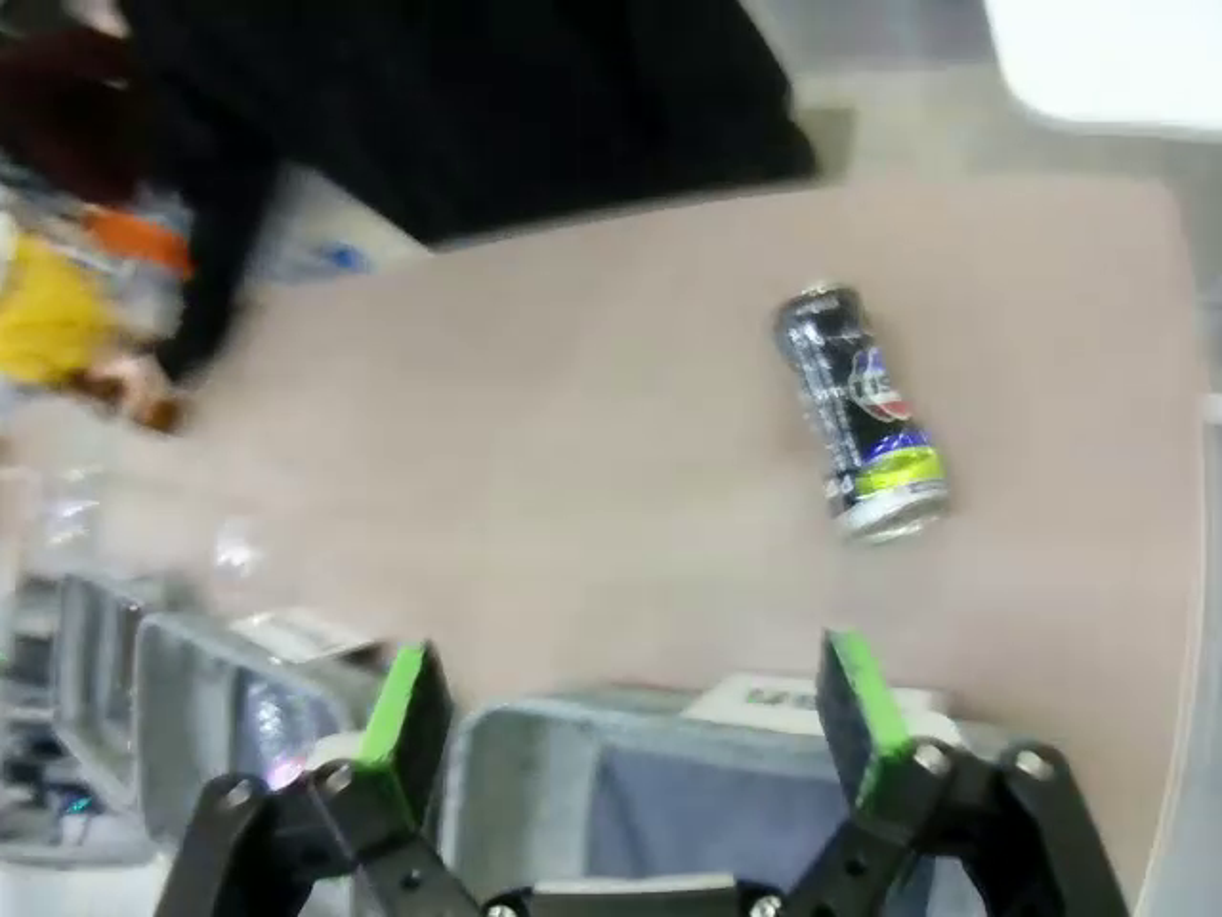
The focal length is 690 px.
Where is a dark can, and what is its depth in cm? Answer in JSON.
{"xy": [858, 413], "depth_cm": 32.6}
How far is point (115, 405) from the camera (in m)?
0.695
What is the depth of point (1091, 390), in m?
0.308
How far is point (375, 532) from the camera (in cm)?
54.1
